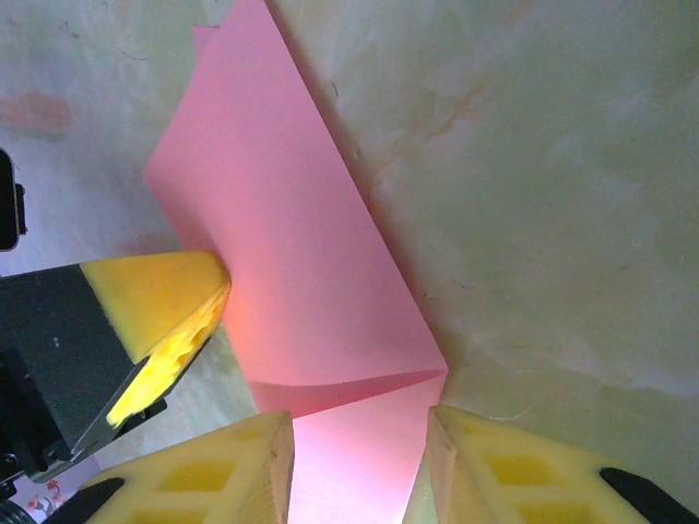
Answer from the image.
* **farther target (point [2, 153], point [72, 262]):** Point [72, 262].
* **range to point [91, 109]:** 187 mm.
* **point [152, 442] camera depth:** 313 mm.
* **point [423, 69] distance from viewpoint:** 79 mm.
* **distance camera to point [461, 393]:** 99 mm.
